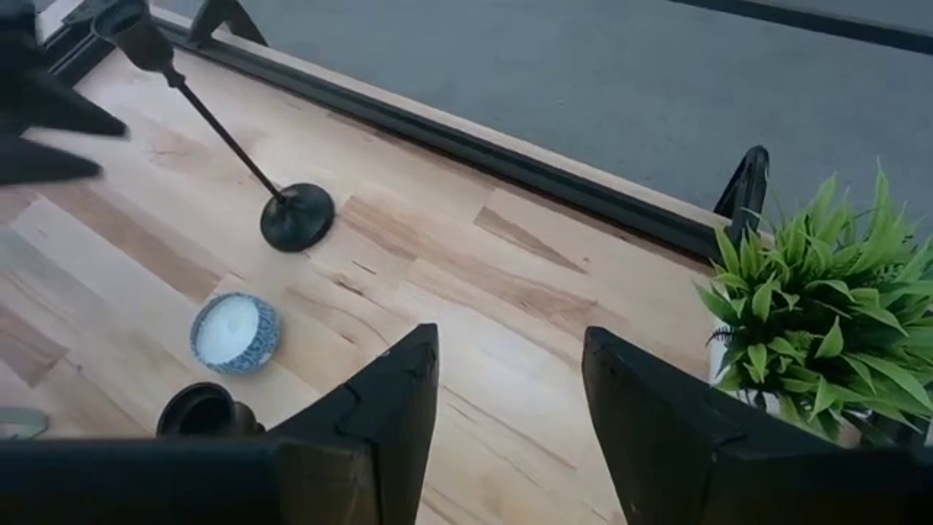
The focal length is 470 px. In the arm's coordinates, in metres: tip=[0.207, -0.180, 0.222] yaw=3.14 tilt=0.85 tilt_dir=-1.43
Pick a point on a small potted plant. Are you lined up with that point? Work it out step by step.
Small potted plant: pixel (824, 314)
Where the gripper would land if it went straight down: (542, 450)
Offset right in the picture ≈ 0.128 m
Offset up in the picture ≈ 0.040 m
Picture right, in the arm's axes = (cos(yaw), sin(yaw)) = (cos(3.14), sin(3.14)) = (-1.000, 0.002)
Picture up, in the arm's axes = (-sin(yaw), cos(yaw)) = (-0.002, -1.000)
Move = offset right × picture right + offset up × picture up = 0.128 × (-1.000, 0.002) + 0.040 × (-0.002, -1.000) = (-0.128, -0.040) m
New position = tip + move = (0.207, -0.180) + (-0.128, -0.040) = (0.079, -0.220) m
Distance to move = √((-0.128)² + (-0.040)²) = 0.134 m
Lined up (within 0.02 m)? 0.134 ≥ 0.02, so no
